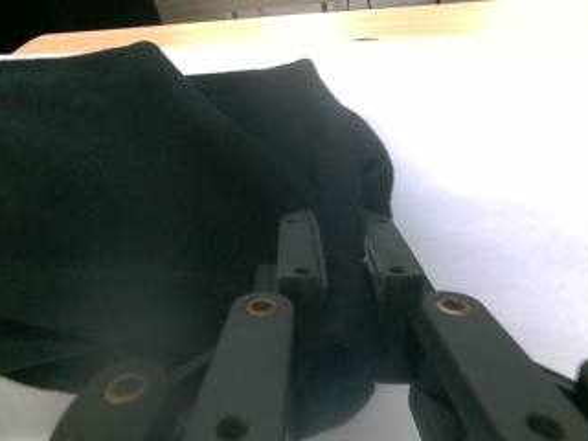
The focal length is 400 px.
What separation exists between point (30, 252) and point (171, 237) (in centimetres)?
5.3

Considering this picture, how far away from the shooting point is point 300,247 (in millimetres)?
91

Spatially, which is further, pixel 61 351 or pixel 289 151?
pixel 289 151

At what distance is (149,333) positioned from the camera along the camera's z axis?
13.6 cm

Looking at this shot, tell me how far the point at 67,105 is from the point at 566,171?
0.787 ft

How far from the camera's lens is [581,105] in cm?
22.5

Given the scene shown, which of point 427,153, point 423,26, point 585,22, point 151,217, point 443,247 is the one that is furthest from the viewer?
point 423,26

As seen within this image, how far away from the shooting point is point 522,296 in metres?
0.167

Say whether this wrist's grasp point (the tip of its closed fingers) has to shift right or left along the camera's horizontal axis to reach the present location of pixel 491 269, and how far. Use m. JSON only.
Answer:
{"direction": "right", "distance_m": 0.079}

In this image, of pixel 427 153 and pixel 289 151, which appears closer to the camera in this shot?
pixel 289 151

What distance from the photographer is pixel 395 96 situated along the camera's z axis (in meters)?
0.273

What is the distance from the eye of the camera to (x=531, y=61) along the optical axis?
0.260 m

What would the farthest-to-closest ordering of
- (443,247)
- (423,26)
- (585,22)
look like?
(423,26) > (585,22) > (443,247)

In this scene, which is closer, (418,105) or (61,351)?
(61,351)

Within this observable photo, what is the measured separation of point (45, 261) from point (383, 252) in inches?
5.21

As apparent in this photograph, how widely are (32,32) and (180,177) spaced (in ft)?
4.876

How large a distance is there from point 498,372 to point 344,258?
0.146 feet

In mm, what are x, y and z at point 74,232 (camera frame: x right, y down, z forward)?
(-86, 5, 157)

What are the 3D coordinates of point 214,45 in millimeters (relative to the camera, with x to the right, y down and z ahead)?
(-89, -195, 442)

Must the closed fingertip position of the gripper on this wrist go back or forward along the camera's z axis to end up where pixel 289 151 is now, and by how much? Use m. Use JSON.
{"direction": "forward", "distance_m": 0.050}

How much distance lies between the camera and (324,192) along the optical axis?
0.412ft

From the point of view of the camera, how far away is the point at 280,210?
0.481ft

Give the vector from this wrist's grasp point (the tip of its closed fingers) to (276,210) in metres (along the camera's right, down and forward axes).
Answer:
(-0.016, -0.010, 0.035)

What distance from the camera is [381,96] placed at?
277 millimetres

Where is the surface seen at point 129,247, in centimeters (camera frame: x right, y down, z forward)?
(-6.4, 1.0, 15.7)

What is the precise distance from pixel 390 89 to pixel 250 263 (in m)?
0.188

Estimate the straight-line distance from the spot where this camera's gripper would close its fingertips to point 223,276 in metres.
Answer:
0.054
